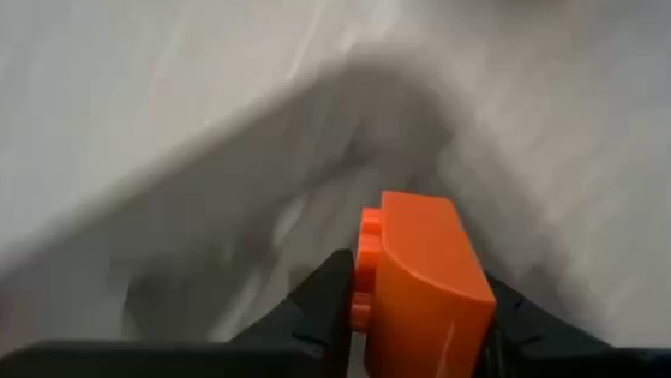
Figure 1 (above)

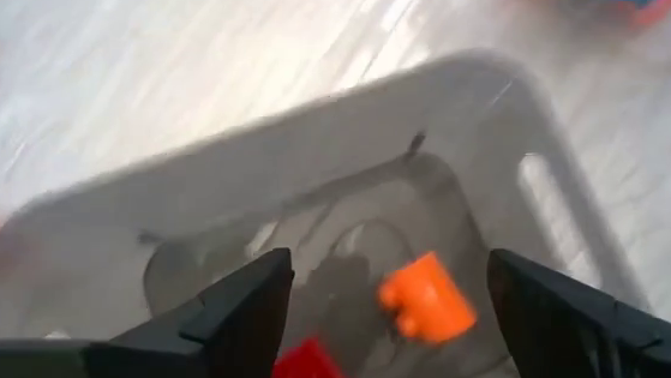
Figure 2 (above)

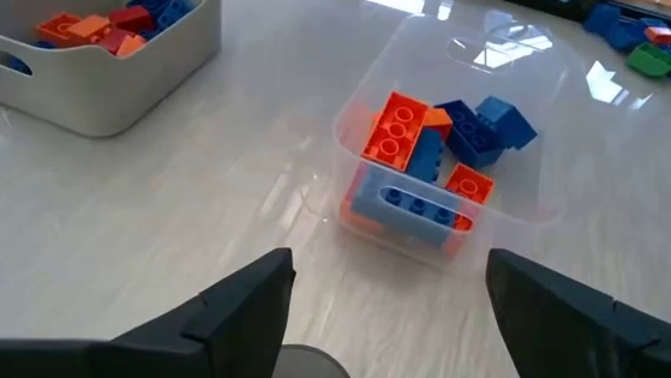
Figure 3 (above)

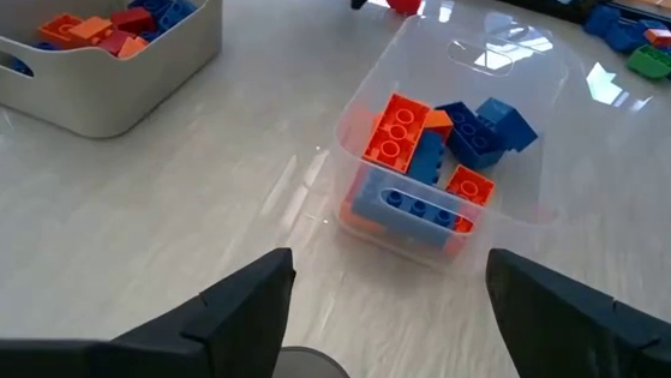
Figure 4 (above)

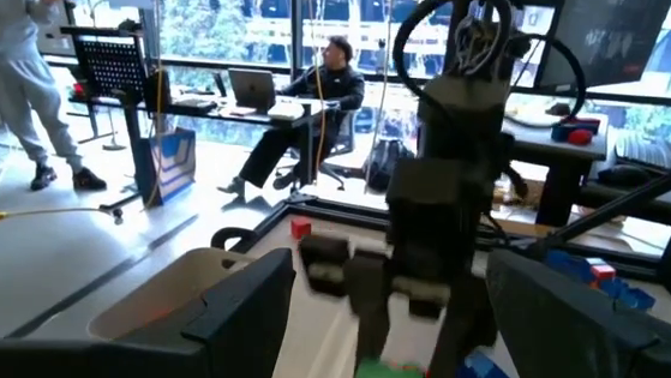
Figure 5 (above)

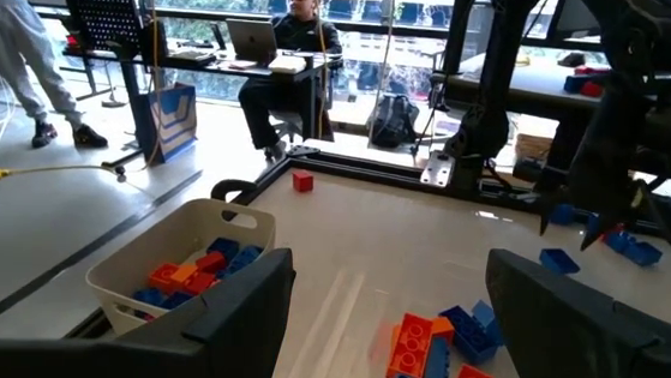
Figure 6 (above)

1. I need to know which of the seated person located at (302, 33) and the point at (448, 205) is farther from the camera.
The seated person located at (302, 33)
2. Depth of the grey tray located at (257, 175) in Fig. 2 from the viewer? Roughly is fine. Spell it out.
Twenty-two centimetres
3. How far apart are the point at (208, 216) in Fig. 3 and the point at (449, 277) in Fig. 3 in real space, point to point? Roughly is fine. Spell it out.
Eighteen centimetres
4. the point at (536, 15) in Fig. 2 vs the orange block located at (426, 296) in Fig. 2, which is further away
The point at (536, 15) in Fig. 2
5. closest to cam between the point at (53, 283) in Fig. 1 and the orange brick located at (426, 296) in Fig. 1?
The orange brick located at (426, 296) in Fig. 1
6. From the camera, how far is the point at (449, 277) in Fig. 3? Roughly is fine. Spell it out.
Twenty-seven centimetres
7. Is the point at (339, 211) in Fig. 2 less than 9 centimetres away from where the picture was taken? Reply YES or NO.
NO
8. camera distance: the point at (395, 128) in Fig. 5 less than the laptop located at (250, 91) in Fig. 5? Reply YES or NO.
NO
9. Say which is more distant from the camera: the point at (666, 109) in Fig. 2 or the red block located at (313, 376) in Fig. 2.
The point at (666, 109) in Fig. 2
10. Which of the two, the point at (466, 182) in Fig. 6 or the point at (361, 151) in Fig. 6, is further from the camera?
The point at (361, 151) in Fig. 6
